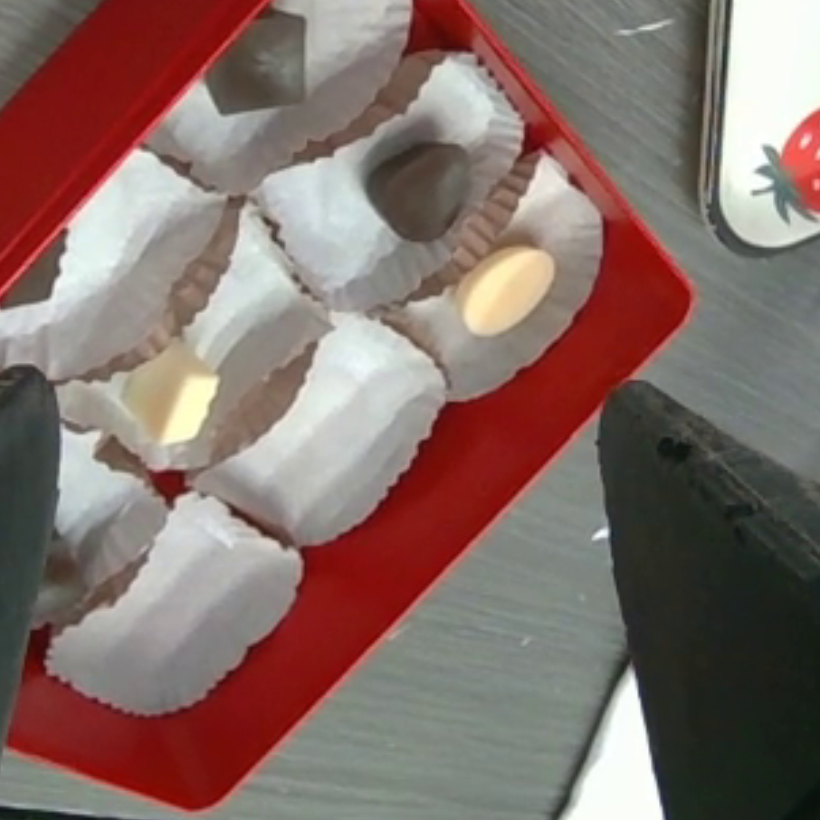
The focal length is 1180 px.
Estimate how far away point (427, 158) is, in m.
0.371
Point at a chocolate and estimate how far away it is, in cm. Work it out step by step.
Location: (419, 180)
Opposite edges: (367, 191), (468, 191)
Span in the image = 468 - 367 = 101 px
True span ≈ 3.3 cm
Depth = focal length * true span / span in the image = 1180 * 3.3 / 101 = 38.6 cm
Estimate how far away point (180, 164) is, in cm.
33.7
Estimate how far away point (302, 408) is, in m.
0.400
